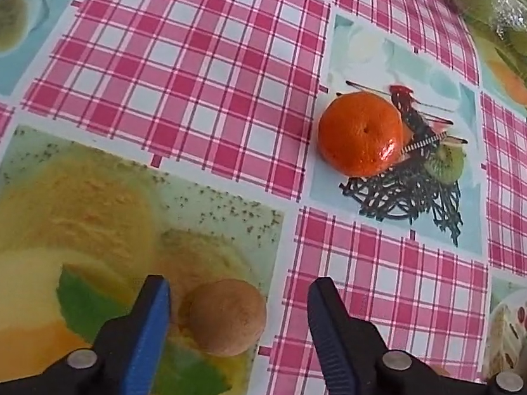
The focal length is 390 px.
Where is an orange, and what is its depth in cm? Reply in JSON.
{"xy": [363, 135], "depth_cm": 15.1}
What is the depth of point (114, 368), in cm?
7.3
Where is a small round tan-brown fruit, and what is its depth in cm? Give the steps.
Position in the image: (226, 316)
Opposite edges: (188, 317), (266, 317)
Size in the image = 266 - 188 = 78 px
True size: about 2.5 cm
Distance = focal length * true size / size in the image = 390 * 2.5 / 78 = 12.5 cm
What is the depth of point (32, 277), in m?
0.122
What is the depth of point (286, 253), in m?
0.154
